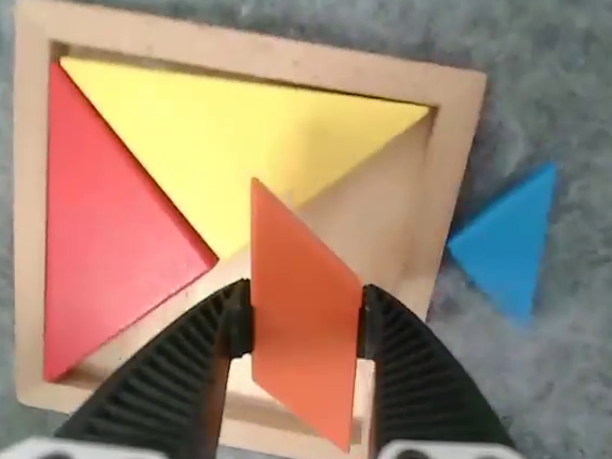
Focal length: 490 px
Looking at this photo, what's the depth of the surface at x=449, y=69? A rough figure will do. 12 cm
How far does the camera sit from the surface at x=597, y=71? A rough figure will do. 13 cm
Checking: how far is the surface at x=602, y=292 from my camera right now? A rough figure will do. 14 cm
Guess how far the surface at x=51, y=143 is from the lens. A rough figure will do. 13 cm
Give the depth of the surface at x=330, y=426 relative to the camera. A rough figure will do. 13 cm
Say the depth of the surface at x=589, y=190. A rough figure will do. 14 cm
